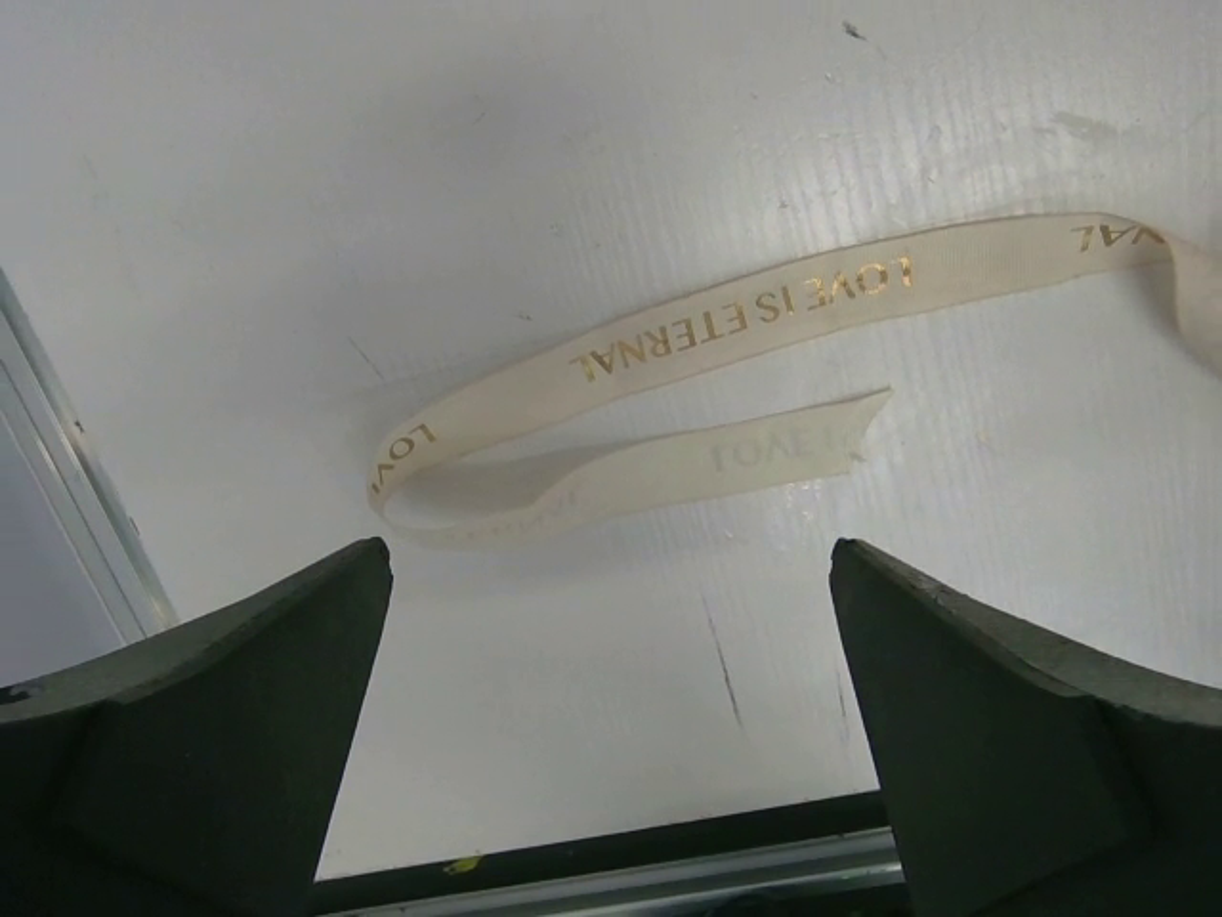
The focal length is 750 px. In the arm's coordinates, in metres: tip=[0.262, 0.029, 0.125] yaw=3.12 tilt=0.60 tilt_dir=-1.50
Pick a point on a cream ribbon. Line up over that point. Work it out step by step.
Cream ribbon: pixel (923, 272)
Where the gripper would land: (634, 426)
Offset right in the picture: about 0.091 m
Offset up in the picture: about 0.052 m
Picture right, in the arm's axes = (cos(yaw), sin(yaw)) = (cos(3.12), sin(3.12)) = (-1.000, 0.022)
Picture up, in the arm's axes = (-sin(yaw), cos(yaw)) = (-0.022, -1.000)
Move = offset right * picture right + offset up * picture up = 0.091 * (-1.000, 0.022) + 0.052 * (-0.022, -1.000) = (-0.092, -0.050) m
Goal = tip + move = (0.262, 0.029) + (-0.092, -0.050) = (0.170, -0.021) m
Distance to move = sqrt((-0.092)^2 + (-0.050)^2) = 0.105 m
Lined up to begin with (within 0.02 m)? 0.105 >= 0.02, so no
